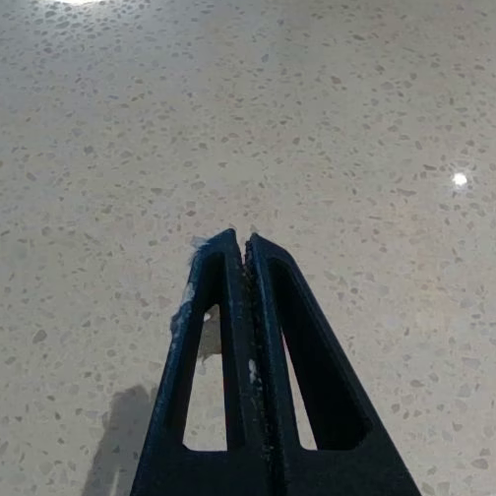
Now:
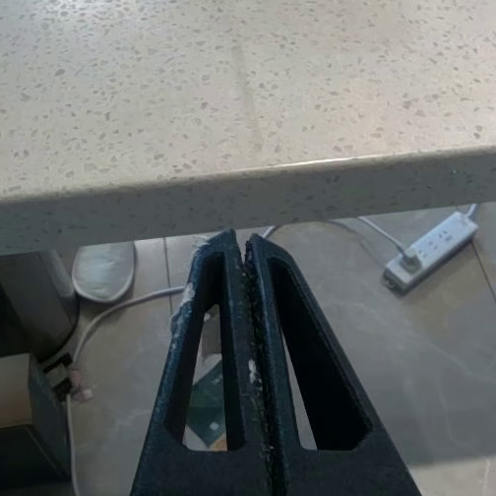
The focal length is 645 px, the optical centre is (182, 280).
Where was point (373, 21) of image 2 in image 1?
[460, 251]
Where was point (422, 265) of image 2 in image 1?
hidden
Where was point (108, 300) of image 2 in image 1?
hidden
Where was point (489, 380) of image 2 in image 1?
out of view
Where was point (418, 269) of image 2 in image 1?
hidden
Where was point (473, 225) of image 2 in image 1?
out of view
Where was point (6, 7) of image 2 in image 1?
out of view
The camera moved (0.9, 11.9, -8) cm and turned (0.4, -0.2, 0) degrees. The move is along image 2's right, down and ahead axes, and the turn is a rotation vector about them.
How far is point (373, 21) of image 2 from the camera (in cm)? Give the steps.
Match in image 1: (460, 251)
Lens distortion: small
With the camera's turn undone = (460, 251) rotated by (-0.4, 0.2, 0) degrees = (463, 255)
Shift in y = 255 - 21 = 234 px
Pixels from centre = 255 - 280 = -25 px
Depth = (focal length · move down - pixels from centre · move ahead) / shift = (645 · 11.9 - (-25) · (-8)) / 234 = (7675.5 - 200) / 234 = 7475.5 / 234 = 31.9 cm
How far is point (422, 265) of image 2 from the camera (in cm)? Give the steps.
Match in image 1: hidden, so can't triangulate
Estimated depth ≈ 118.6 cm
